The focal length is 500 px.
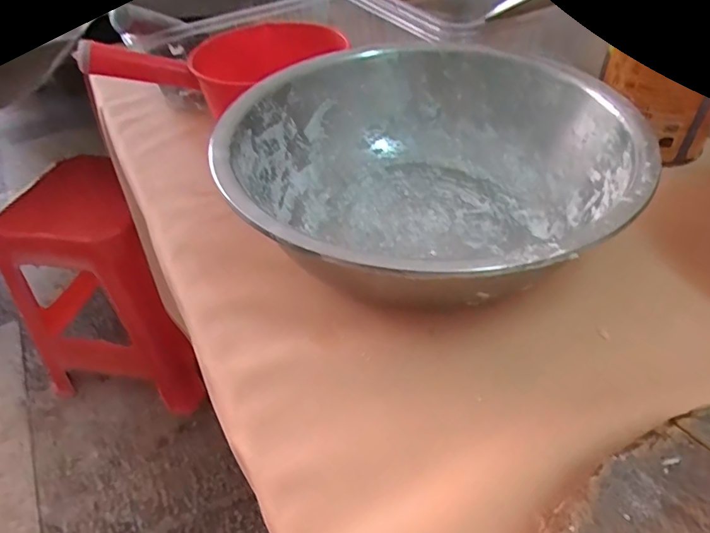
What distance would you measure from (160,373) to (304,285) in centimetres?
98.4

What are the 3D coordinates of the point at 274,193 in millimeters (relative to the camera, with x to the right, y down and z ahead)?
(-77, -70, 480)

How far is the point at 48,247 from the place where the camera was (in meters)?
0.958

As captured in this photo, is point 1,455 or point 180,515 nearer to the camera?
point 180,515

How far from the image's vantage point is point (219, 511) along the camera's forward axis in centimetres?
98.7

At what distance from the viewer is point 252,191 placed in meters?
0.445

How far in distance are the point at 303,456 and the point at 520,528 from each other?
0.136 meters

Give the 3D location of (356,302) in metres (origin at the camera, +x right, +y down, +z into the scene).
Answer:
(0.002, 0.029, 0.406)

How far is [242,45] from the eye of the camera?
2.071 ft

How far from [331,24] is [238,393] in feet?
1.859

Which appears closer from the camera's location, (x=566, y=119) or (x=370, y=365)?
(x=370, y=365)

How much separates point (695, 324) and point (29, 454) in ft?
4.129

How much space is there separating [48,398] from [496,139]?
117.6 cm

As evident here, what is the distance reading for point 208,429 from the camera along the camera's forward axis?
111.1 cm

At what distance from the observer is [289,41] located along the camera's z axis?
0.694 metres

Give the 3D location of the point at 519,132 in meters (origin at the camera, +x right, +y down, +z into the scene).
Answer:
(0.170, -0.139, 0.519)

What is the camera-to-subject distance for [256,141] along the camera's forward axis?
0.470 m

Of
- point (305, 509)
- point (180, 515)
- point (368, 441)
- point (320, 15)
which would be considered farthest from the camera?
point (180, 515)

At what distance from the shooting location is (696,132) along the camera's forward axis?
51.8 cm

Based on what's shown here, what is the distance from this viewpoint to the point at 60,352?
4.012 feet

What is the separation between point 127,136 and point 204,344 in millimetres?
368

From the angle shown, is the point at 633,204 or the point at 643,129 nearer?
the point at 633,204

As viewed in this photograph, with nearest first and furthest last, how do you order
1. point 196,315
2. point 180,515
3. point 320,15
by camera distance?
point 196,315, point 320,15, point 180,515
